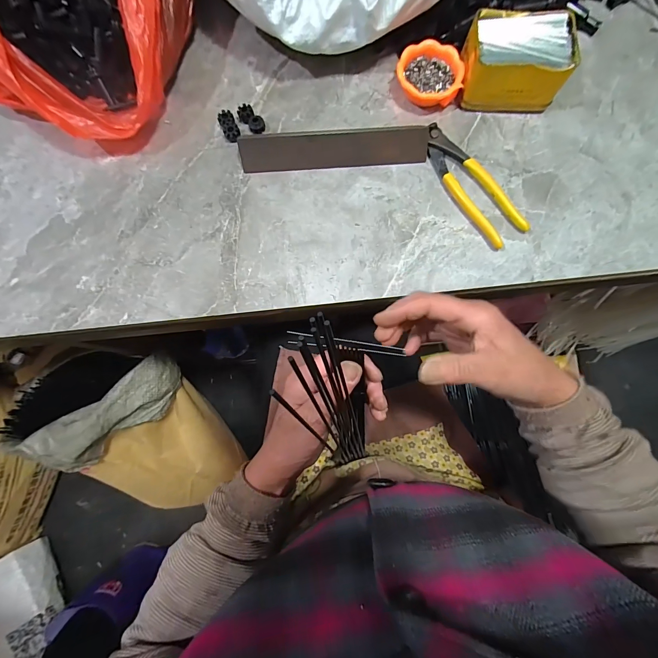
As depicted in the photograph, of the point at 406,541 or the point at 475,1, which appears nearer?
the point at 406,541

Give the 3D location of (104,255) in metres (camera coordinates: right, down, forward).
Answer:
(-0.256, -0.084, 0.381)

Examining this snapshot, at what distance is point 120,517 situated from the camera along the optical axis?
1.123 meters

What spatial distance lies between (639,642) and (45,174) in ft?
2.106

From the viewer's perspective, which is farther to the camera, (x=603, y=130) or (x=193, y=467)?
(x=193, y=467)

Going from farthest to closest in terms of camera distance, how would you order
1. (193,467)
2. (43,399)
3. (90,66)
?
(193,467) > (43,399) > (90,66)

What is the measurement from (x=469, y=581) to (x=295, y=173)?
1.370ft

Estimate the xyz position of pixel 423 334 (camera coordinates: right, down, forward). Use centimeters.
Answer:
(9.4, 0.6, 33.0)

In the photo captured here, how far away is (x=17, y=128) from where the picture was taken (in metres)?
0.416

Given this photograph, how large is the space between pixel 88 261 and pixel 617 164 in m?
0.639

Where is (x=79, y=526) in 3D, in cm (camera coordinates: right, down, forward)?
(-81.8, 64.5, 109.4)

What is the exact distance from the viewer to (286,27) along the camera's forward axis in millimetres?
367

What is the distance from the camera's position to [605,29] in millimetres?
459

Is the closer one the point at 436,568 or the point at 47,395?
the point at 436,568

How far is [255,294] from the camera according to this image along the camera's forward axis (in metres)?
0.373

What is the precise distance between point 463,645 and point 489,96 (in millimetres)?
507

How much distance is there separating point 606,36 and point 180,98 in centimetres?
57.7

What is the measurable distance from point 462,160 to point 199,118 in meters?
0.327

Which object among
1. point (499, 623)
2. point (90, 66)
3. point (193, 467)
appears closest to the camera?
point (499, 623)

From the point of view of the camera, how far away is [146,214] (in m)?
0.391

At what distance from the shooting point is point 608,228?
0.392 meters

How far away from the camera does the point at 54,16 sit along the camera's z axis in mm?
373

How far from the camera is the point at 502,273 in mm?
379
